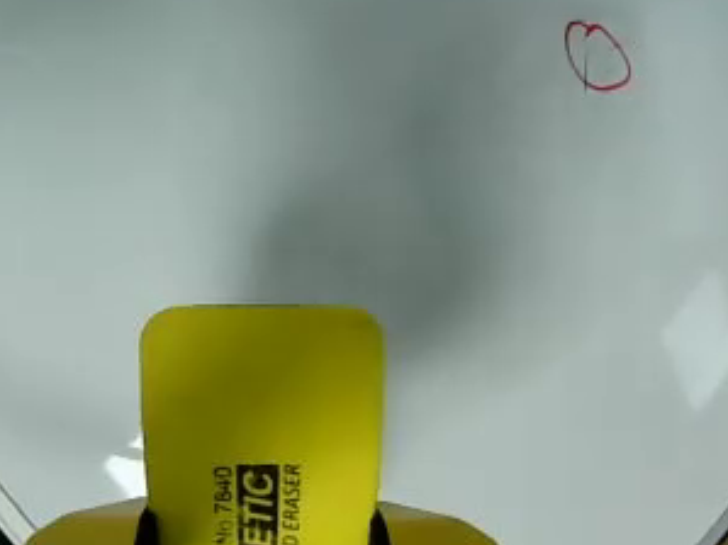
3D distance between the spot at <217, 366> and the flat yellow rectangular eraser at <264, 497>: 1.1 in
nearer to lens (the flat yellow rectangular eraser at <264, 497> / the spot at <444, 478>): The flat yellow rectangular eraser at <264, 497>
measured distance the spot at <220, 181> to the spot at <444, 478>: 5.9 in
camera depth of the spot at <546, 234>: 8.3 in
